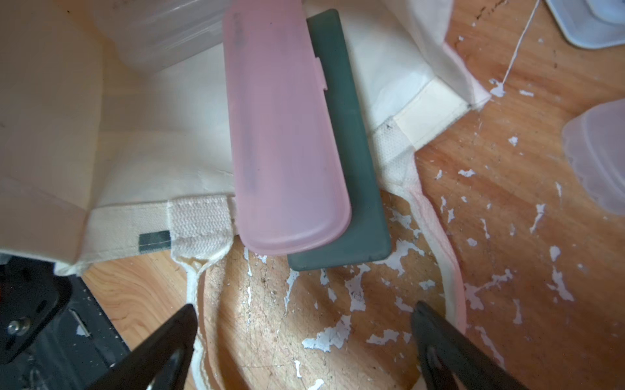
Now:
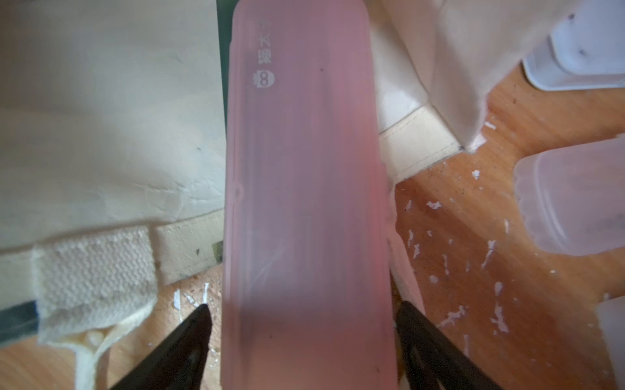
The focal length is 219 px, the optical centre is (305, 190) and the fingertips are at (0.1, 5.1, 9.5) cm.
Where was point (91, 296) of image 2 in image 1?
[196, 233]
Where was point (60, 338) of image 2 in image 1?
[179, 258]
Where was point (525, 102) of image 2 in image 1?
[571, 65]
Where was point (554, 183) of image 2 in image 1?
[610, 137]
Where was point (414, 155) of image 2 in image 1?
[430, 122]
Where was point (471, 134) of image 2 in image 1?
[466, 87]
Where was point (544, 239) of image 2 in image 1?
[611, 200]
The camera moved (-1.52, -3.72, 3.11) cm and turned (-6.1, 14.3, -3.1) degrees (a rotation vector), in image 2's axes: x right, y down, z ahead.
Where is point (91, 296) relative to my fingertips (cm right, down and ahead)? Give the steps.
Match in image 1: (196, 233)
Lens distortion: small
Corrected for the turn = (196, 233) rotated by (6.1, -14.3, 3.1) degrees = (117, 206)
Shift in y = 206 − 296 = -90 px
Pixels from centre = 206 − 190 = 16 px
Depth = (focal length × move down − pixels from centre × move ahead) ÷ shift = (219 × (-3.72) − 16 × 3.11) ÷ (-90) = (-814.68 − 49.76) ÷ (-90) = -864.44 ÷ (-90) = 9.6 cm
Right of the camera ≈ -9.4 cm
Down from the camera ≈ 4.4 cm
Offset = (right, down, depth) − fingertips = (-9.4, 4.4, 9.6) − (0.1, 5.1, 9.5) = (-9.5, -0.7, 0.1) cm
Would the fingertips close on that exact spot? no
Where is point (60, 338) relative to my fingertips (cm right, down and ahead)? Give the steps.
Match in image 1: (179, 258)
Lens distortion: small
Corrected for the turn = (179, 258) rotated by (6.1, -14.3, 3.1) degrees = (94, 235)
Shift in y = 235 − 338 = -103 px
Pixels from centre = 235 − 190 = 45 px
Depth = (focal length × move down − pixels from centre × move ahead) ÷ shift = (219 × (-3.72) − 45 × 3.11) ÷ (-103) = (-814.68 − 139.95) ÷ (-103) = -954.63 ÷ (-103) = 9.3 cm
Right of the camera ≈ -10.4 cm
Down from the camera ≈ 5.9 cm
Offset = (right, down, depth) − fingertips = (-10.4, 5.9, 9.3) − (0.1, 5.1, 9.5) = (-10.5, 0.8, -0.2) cm
Would the fingertips close on that exact spot? no
